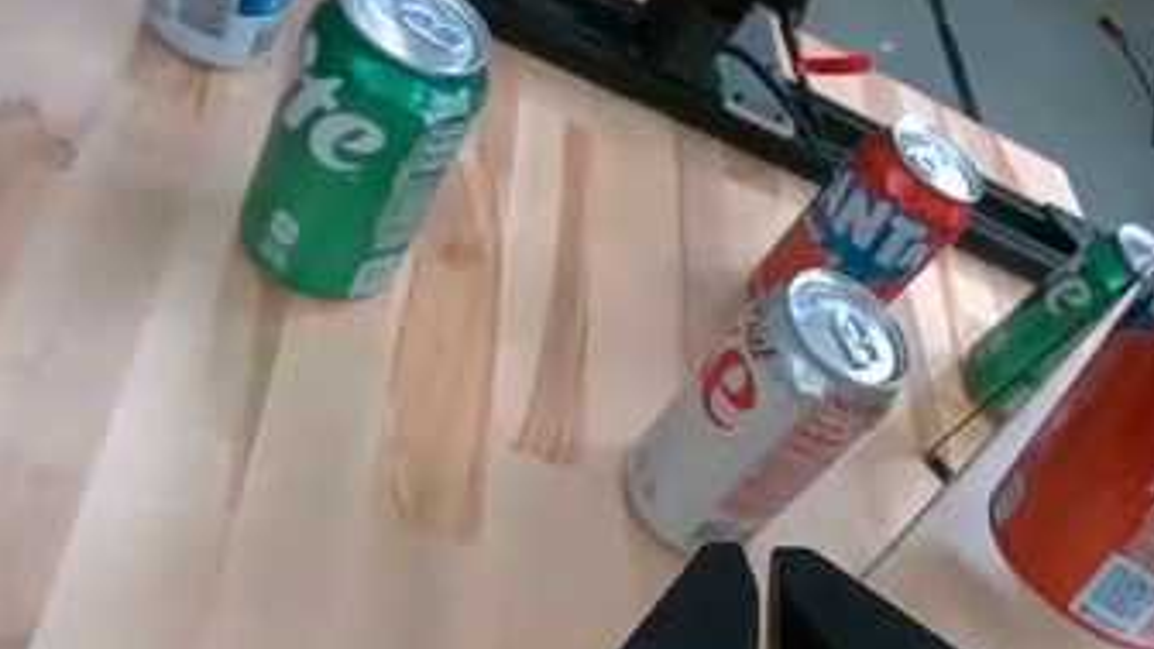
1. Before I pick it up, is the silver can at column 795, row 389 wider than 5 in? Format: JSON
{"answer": false}
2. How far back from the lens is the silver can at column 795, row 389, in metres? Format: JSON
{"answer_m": 0.39}
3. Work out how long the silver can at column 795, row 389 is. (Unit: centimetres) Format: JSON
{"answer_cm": 13}
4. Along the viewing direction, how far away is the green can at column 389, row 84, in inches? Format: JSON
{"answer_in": 15}
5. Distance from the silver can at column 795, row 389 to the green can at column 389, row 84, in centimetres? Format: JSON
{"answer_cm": 17}
